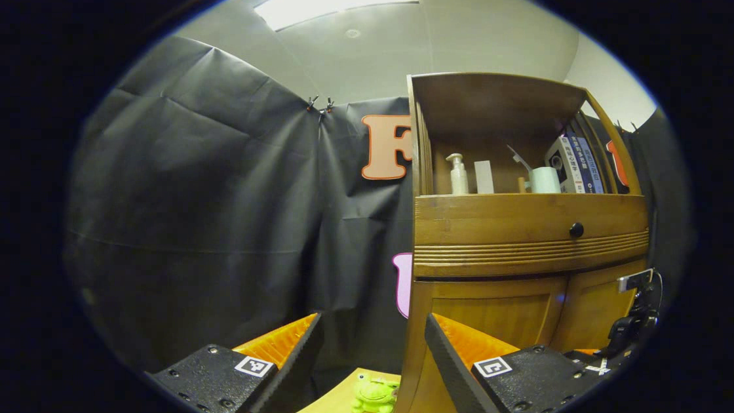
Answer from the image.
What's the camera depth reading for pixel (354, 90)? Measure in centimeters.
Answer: ~180.2 cm
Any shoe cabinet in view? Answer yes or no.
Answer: yes
